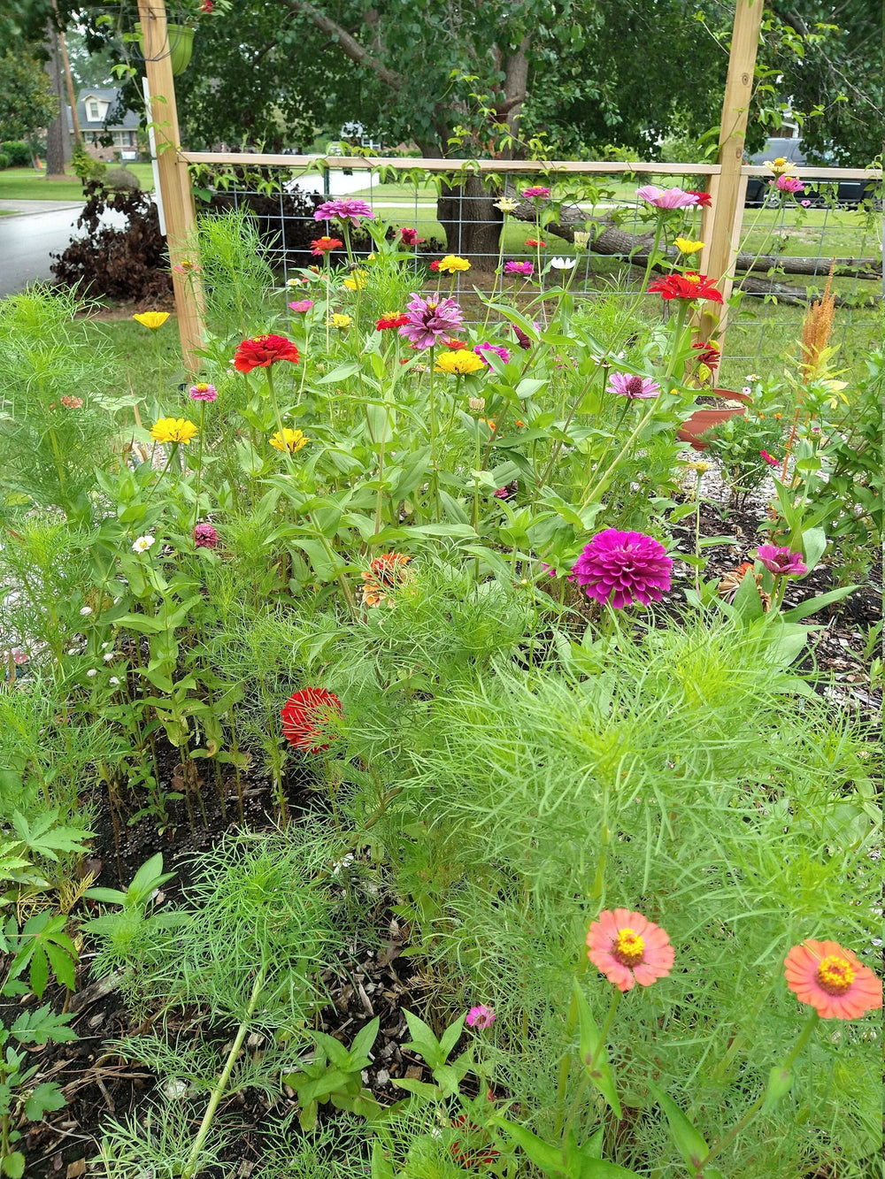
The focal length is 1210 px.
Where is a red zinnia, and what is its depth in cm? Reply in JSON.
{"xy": [686, 287], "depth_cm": 149.6}
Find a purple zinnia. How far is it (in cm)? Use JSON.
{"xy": [623, 569], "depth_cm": 120.3}
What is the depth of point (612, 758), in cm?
105.5
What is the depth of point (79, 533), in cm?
147.5
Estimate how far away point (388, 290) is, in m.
1.775
